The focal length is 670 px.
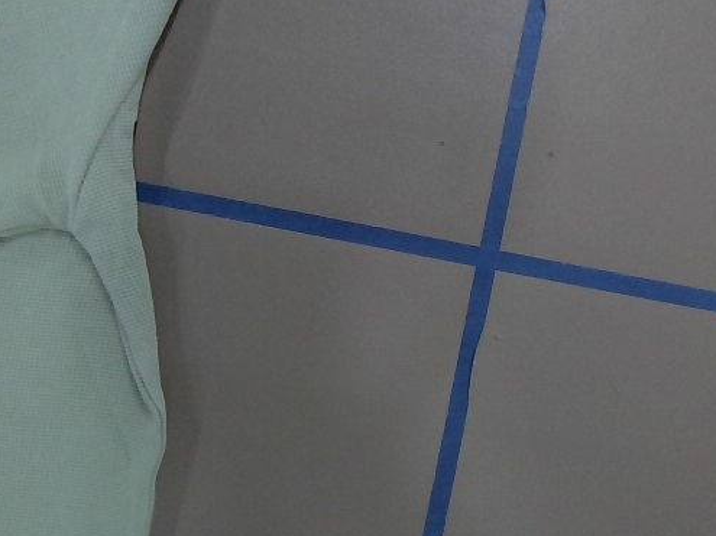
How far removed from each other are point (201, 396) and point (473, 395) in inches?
5.29

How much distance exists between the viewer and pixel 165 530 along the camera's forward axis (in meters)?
0.339

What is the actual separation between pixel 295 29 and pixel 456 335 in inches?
6.77

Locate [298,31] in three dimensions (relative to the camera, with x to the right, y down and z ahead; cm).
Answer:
(-2.9, -11.8, 32.9)

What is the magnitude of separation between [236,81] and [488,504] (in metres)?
0.244

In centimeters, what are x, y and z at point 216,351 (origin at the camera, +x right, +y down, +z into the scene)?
(-7.0, 4.1, 33.6)

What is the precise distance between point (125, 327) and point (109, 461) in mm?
68

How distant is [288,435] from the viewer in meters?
0.336

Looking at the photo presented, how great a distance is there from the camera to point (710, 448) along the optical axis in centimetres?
33.0

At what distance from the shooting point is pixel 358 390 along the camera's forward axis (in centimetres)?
33.4

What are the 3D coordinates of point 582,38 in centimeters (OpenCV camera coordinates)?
(11.2, -11.5, 32.5)

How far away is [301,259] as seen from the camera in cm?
33.3

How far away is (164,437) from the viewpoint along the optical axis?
330 millimetres

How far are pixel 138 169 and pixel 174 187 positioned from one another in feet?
0.065

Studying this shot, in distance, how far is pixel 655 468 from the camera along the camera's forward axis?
33.1 cm

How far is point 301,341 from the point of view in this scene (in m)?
0.334

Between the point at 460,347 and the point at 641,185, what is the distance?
121 millimetres

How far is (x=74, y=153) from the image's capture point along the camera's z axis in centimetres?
32.7
